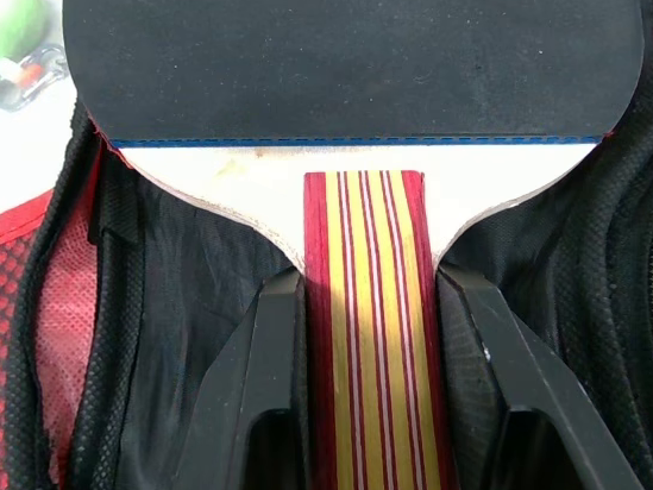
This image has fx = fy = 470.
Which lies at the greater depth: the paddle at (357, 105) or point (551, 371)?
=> The paddle at (357, 105), by depth.
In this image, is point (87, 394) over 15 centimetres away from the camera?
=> no
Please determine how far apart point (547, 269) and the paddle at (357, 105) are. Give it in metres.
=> The distance is about 0.062 metres.
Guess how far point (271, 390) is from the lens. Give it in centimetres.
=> The camera is 6.1 centimetres from point (271, 390).
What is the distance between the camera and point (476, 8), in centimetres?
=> About 11.1 centimetres.
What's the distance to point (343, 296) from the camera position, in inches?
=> Around 3.2 inches.
